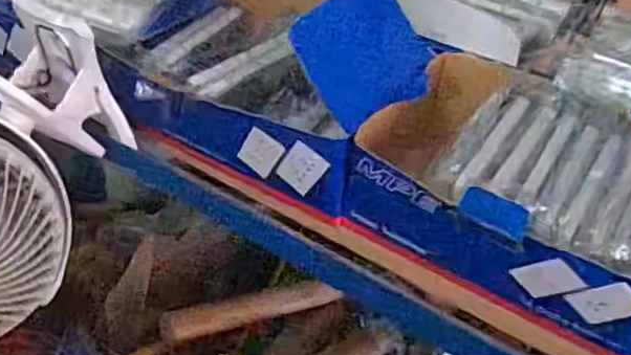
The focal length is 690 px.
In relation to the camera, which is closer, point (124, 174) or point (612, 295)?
point (612, 295)

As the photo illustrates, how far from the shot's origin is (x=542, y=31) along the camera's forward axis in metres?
0.60

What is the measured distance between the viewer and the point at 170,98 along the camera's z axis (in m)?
0.51

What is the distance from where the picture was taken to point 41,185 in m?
0.49

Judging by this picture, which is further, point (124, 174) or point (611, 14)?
point (124, 174)

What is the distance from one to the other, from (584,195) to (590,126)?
0.07m

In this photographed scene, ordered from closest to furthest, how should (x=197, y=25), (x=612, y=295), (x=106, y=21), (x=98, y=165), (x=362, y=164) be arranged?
(x=612, y=295)
(x=362, y=164)
(x=106, y=21)
(x=197, y=25)
(x=98, y=165)

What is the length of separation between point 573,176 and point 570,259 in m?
0.07

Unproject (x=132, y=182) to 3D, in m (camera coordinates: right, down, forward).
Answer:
(-0.255, 0.007, 0.930)

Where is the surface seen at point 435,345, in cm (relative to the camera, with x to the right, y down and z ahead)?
(15.1, 21.5, 89.5)

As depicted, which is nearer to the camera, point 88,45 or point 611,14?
point 88,45

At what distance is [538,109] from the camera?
0.52m

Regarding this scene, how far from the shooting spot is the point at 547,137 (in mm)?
498

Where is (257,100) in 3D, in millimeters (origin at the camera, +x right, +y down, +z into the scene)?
(-50, -64, 569)

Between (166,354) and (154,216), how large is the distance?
0.22 metres

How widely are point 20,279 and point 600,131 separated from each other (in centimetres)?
43.3

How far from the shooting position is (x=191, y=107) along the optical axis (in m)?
0.51

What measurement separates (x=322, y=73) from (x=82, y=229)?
1.940ft

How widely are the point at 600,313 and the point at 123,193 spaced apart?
0.68m

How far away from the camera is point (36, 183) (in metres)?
0.49

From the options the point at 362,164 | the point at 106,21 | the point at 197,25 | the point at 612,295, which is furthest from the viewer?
the point at 197,25

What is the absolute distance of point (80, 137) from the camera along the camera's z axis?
0.55 m

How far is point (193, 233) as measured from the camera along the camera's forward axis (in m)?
0.96
